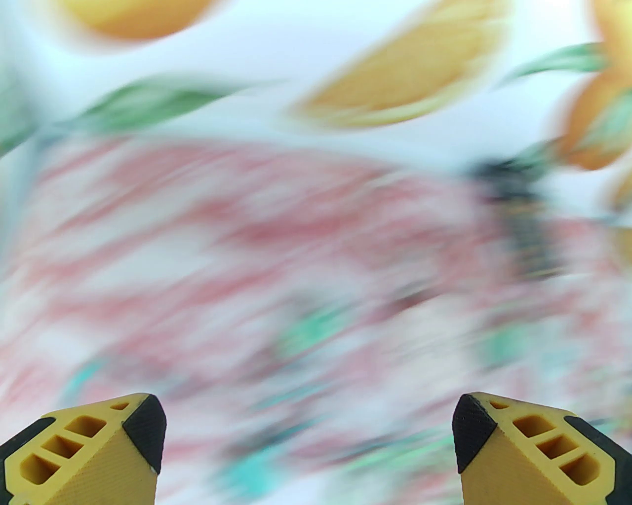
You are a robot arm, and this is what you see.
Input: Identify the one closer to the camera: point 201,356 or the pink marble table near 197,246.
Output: point 201,356
